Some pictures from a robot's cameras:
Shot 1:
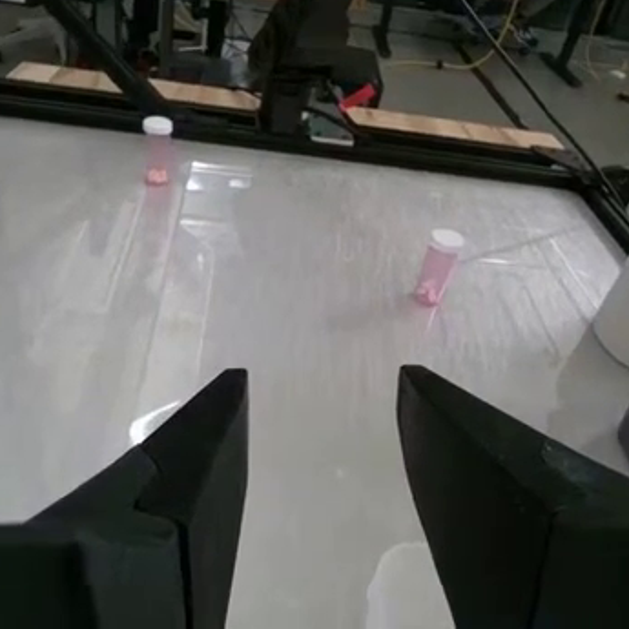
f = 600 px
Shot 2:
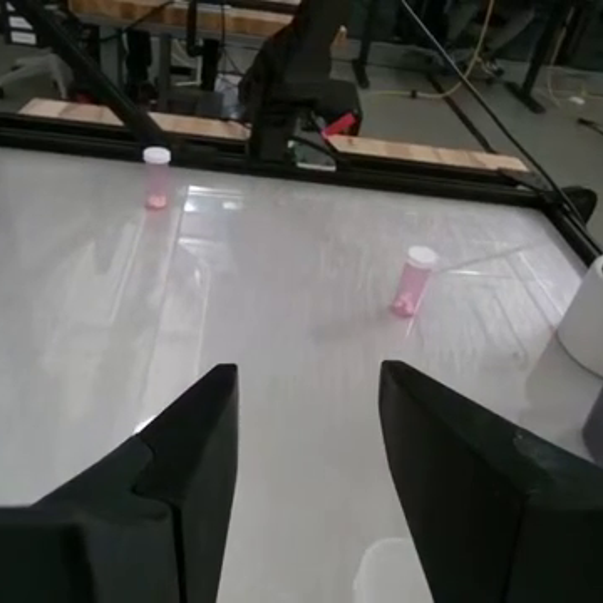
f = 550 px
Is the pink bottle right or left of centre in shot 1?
right
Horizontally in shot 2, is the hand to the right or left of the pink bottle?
left
